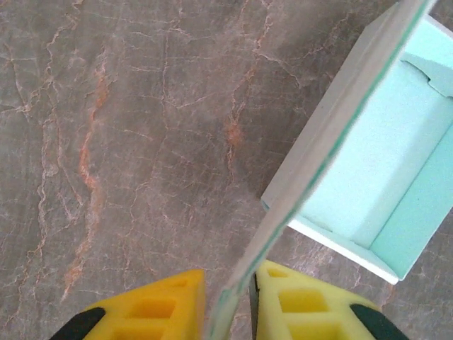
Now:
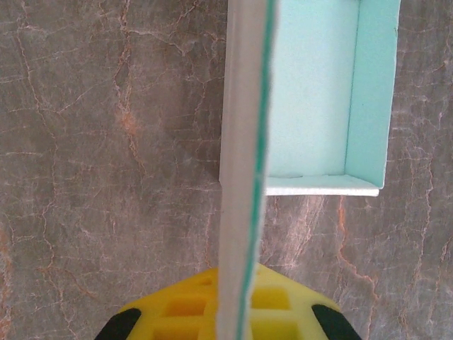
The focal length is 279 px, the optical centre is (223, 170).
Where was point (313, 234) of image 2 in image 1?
[361, 283]
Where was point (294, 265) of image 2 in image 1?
hidden
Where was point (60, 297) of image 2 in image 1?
[126, 265]
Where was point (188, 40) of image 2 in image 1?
[308, 75]
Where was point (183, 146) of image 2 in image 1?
[273, 168]
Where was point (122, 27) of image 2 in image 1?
[255, 49]
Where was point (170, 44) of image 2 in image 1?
[291, 75]
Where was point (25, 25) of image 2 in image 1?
[176, 27]
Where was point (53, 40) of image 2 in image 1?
[194, 45]
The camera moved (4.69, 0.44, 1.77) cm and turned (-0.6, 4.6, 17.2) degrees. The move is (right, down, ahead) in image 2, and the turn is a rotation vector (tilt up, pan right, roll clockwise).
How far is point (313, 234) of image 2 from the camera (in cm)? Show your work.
Same point in image 1: (361, 283)
Lens distortion: small
Corrected for the turn = (361, 283) rotated by (0.6, -4.6, -17.2) degrees = (359, 235)
Parallax in x = 359 - 313 = 46 px
Pixels from centre = 359 - 223 = 136 px
Depth = (focal length * move right - pixels from centre * move ahead) / parallax = (279 * 4.69 - 136 * 1.77) / 46 = (1308.51 - 240.72) / 46 = 1067.79 / 46 = 23.2 cm
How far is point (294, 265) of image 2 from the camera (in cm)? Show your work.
Same point in image 1: hidden, so can't triangulate
Depth ~ 22.4 cm
